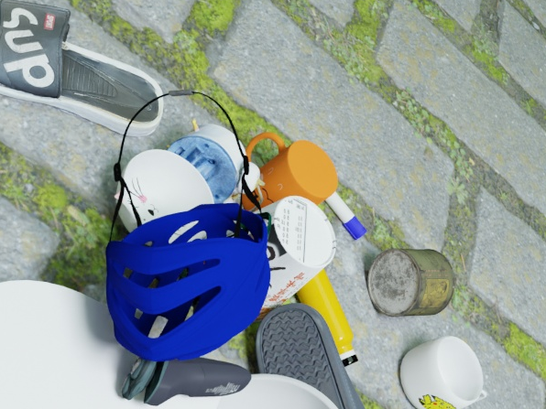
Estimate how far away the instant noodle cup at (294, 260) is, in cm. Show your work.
Edge pixels: (284, 197), (284, 302)
True size ≈ 11.9 cm
Apparent size = 302 − 197 = 105 px
Focal length ≈ 840 px
Distance from the camera = focal length × true size / apparent size = 840 × 11.9 / 105 = 95.2 cm
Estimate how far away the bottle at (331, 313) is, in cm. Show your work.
Edge pixels: (310, 279), (348, 366)
True size ≈ 11.5 cm
Apparent size = √((348 − 310)² + (366 − 279)²) = 95 px
Distance from the camera = focal length × true size / apparent size = 840 × 11.5 / 95 = 101.7 cm
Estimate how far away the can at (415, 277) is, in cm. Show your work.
Edge pixels: (366, 282), (454, 282)
True size ≈ 11.6 cm
Apparent size = 454 − 366 = 88 px
Distance from the camera = focal length × true size / apparent size = 840 × 11.6 / 88 = 110.7 cm
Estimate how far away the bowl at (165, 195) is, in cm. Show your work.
Edge pixels: (118, 216), (208, 185)
True size ≈ 10.4 cm
Apparent size = √((208 − 118)² + (216 − 185)²) = 95 px
Distance from the camera = focal length × true size / apparent size = 840 × 10.4 / 95 = 92.0 cm
